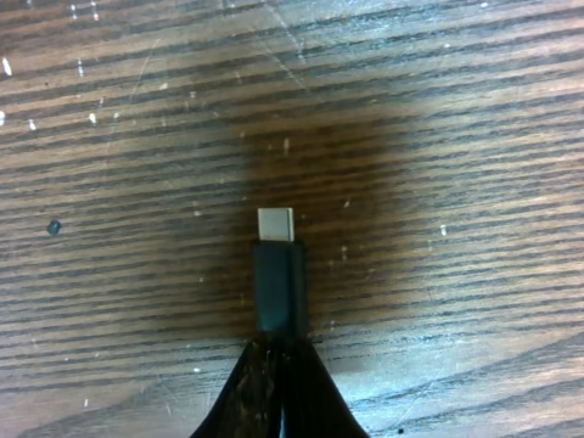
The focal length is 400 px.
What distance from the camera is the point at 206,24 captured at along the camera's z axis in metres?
0.08

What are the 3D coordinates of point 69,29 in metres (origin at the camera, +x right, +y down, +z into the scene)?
(-0.044, -0.038, 0.078)

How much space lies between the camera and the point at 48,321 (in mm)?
97

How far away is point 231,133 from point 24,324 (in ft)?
0.23

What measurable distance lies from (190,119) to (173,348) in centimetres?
5.6

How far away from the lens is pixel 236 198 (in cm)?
8.7

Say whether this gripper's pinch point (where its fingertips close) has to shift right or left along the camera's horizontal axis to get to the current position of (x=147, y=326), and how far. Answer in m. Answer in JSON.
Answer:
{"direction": "left", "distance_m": 0.035}

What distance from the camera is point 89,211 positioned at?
0.291 ft

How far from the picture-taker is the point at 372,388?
0.10m

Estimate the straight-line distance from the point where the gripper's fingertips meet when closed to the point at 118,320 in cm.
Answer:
4.3

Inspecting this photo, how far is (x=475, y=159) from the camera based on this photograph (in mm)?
83

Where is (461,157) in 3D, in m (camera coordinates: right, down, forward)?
(0.036, -0.013, 0.083)

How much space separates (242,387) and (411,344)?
46 millimetres

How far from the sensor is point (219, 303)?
0.09m

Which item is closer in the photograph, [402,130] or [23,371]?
[402,130]

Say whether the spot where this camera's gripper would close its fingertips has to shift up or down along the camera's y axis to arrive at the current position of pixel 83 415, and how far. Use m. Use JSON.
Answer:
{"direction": "down", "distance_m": 0.018}

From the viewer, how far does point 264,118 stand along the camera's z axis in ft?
0.27

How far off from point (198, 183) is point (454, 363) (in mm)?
75

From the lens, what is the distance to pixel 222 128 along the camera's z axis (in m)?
0.08

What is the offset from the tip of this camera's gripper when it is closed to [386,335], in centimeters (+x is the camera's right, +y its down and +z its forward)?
(2.3, -0.7, 0.0)

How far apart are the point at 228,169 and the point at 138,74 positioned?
0.03 metres

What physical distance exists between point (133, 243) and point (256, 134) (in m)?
0.04

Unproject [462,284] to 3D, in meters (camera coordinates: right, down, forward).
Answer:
(0.039, 0.015, 0.091)
